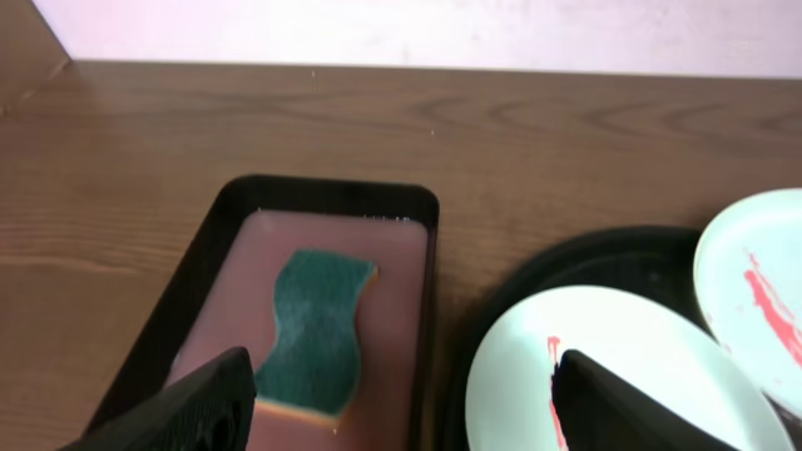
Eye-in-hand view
To tow the plate located at (597, 320) closer to the centre of the photo, which side of it should the rope be tied to, right or left? Answer: Left
Measuring the gap starting at the sponge and ending at the gripper, which direction would the ruler point, from the camera's view, right or left? Answer: Right
Imagine wiping the image blank with a sideways stroke beginning at the right border. Does the plate located at (597, 320) vanish ahead of the centre point? Answer: Yes
